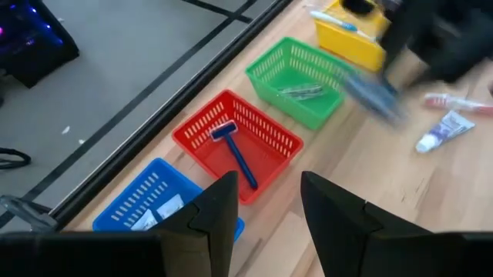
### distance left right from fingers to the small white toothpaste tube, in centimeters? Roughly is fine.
29 to the right

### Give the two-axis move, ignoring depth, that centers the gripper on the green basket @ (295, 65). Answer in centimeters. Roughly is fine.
7 to the right, 3 up

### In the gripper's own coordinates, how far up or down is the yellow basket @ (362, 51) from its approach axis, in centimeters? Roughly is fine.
5 up

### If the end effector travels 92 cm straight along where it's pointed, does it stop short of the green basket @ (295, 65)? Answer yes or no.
No

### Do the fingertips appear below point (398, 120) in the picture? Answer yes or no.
Yes

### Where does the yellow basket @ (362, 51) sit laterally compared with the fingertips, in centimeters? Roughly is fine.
18 to the right

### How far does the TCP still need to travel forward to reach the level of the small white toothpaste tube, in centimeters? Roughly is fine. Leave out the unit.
25

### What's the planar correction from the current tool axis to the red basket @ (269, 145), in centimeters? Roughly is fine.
2 to the right, 8 down

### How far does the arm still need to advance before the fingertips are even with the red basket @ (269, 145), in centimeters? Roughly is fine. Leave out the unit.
26

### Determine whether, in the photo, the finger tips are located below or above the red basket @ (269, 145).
Below

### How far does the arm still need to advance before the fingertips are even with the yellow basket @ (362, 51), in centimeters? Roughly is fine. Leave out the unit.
35

